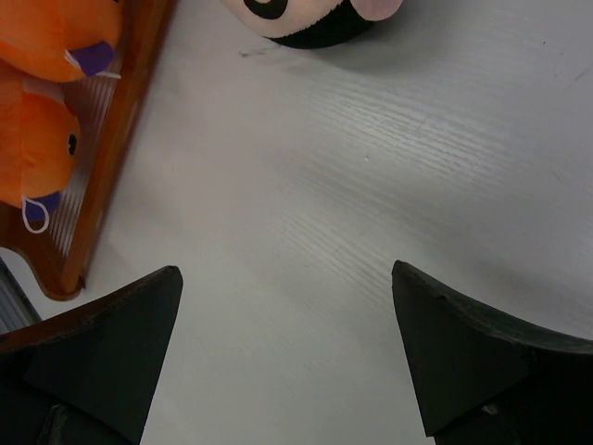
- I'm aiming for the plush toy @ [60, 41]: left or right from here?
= left
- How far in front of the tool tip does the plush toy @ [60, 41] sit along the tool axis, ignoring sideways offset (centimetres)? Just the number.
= 18.5
